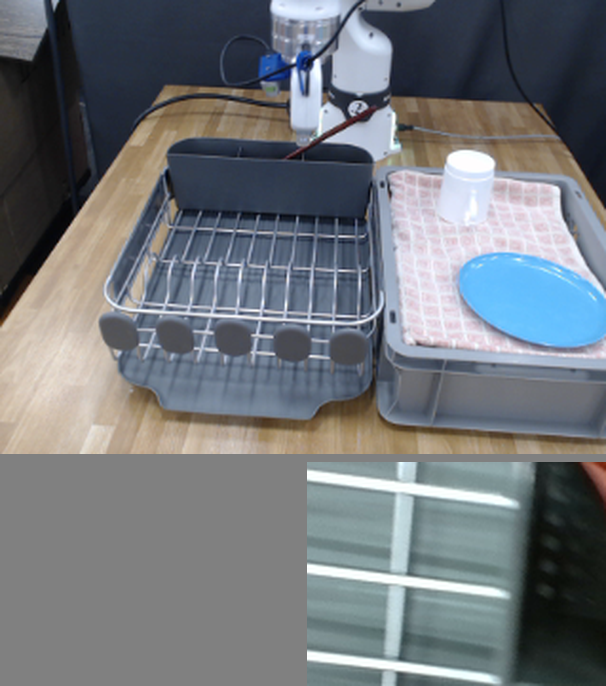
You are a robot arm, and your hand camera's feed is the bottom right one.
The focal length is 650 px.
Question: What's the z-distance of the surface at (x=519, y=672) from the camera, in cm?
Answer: Around 13.9 cm

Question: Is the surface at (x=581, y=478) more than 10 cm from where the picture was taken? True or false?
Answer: True

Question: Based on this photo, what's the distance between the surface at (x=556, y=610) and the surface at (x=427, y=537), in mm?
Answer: Around 53 mm

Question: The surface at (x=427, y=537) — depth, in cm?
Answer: Around 23.4 cm

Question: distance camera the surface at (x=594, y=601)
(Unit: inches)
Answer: Around 8.6 in

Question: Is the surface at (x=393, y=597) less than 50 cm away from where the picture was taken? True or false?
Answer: True

